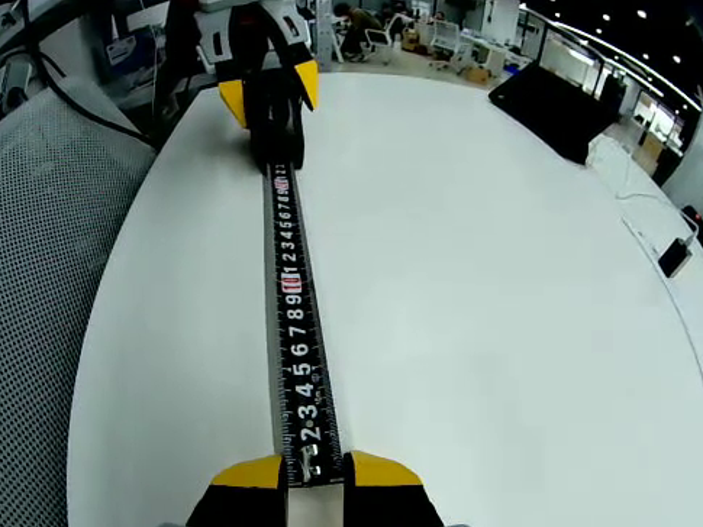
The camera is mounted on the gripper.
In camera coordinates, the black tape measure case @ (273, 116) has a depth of 24 centimetres.
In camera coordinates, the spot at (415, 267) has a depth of 18 centimetres.
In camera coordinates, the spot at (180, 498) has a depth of 9 centimetres.
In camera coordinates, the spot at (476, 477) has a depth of 11 centimetres.
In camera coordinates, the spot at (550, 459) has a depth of 11 centimetres.
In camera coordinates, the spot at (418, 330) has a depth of 15 centimetres.
